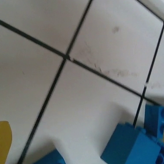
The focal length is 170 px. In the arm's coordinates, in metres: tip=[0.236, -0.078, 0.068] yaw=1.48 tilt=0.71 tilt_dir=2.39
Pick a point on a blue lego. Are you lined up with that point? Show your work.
Blue lego: at (128, 150)
Where the gripper would land if it went straight down: (53, 111)
Offset right in the picture ≈ 0.057 m
Offset up in the picture ≈ -0.033 m
Picture right, in the arm's axes = (cos(yaw), sin(yaw)) = (cos(1.48), sin(1.48)) = (0.091, 0.996)
Picture up, in the arm's axes = (-sin(yaw), cos(yaw)) = (-0.996, 0.091)
Move = offset right × picture right + offset up × picture up = 0.057 × (0.091, 0.996) + (-0.033) × (-0.996, 0.091) = (0.038, 0.054) m
Target = tip + move = (0.236, -0.078) + (0.038, 0.054) = (0.274, -0.024) m
Length of the move = √(0.038² + 0.054²) = 0.066 m
Lined up (within 0.02 m)? 0.066 ≥ 0.02, so no
